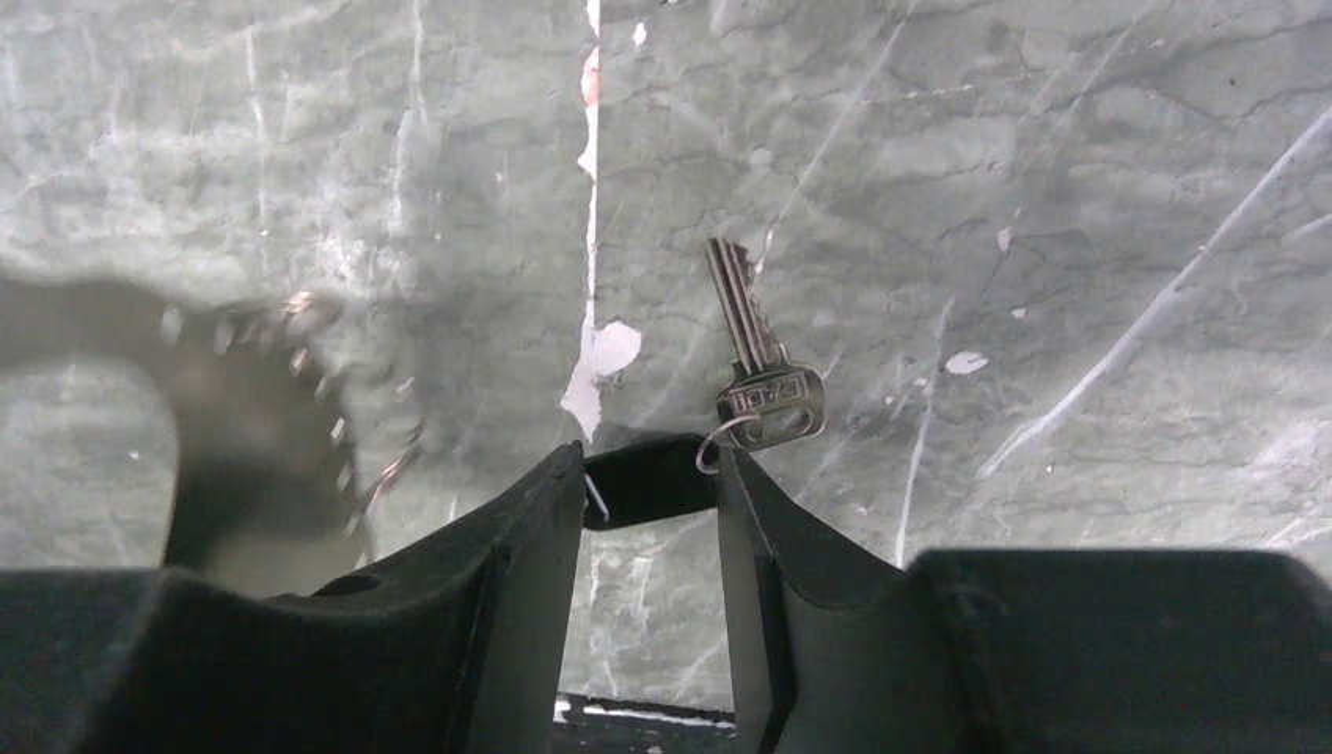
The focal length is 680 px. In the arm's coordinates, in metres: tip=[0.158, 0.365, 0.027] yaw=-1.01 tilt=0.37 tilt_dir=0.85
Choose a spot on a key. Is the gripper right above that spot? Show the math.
Key: at (775, 391)
Spot straight below the gripper: (662, 417)
Error right in the image ≈ 0.026 m
Error up in the image ≈ 0.009 m
Image right, in the arm's axes = (cos(yaw), sin(yaw)) = (cos(-1.01), sin(-1.01)) = (0.532, -0.847)
Image up, in the arm's axes = (-sin(yaw), cos(yaw)) = (0.847, 0.532)
Move = error right * image right + error up * image up = 0.026 * (0.532, -0.847) + 0.009 * (0.847, 0.532) = (0.021, -0.017) m
Goal = tip + move = (0.158, 0.365) + (0.021, -0.017) = (0.179, 0.348) m
Length of the move = sqrt(0.021^2 + (-0.017)^2) = 0.027 m
Lined up (within 0.02 m)? 0.027 >= 0.02, so no
